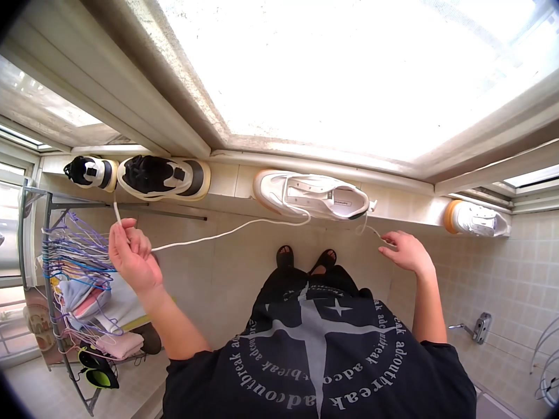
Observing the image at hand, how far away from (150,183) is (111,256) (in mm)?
192

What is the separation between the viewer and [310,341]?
29.4cm

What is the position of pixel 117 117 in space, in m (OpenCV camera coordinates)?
(-0.295, -0.161, 0.280)

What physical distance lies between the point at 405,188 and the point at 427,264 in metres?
0.209

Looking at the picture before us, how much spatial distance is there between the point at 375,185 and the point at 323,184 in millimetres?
175

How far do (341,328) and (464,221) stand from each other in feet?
1.435

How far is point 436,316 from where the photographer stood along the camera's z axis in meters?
0.344

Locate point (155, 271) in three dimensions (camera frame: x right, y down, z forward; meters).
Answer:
(-0.213, 0.106, 0.316)

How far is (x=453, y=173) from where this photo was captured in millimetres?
334

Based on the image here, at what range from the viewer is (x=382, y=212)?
504mm

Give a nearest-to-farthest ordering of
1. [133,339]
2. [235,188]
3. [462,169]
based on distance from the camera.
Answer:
[462,169] → [235,188] → [133,339]

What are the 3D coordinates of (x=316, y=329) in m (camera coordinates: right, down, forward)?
(0.058, 0.197, 0.311)

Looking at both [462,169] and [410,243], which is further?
[410,243]

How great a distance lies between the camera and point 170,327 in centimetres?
28.5

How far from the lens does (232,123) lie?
14.32 inches

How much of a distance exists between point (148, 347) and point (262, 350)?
1157 millimetres

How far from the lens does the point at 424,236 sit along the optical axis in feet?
3.469

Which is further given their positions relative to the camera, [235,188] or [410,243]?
[235,188]

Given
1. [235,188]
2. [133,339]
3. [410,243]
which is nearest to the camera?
[410,243]

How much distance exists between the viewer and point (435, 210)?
486 mm

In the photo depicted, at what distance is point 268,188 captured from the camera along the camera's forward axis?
1.502 ft

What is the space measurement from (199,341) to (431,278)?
20.39 inches

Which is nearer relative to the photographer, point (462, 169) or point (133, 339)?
point (462, 169)
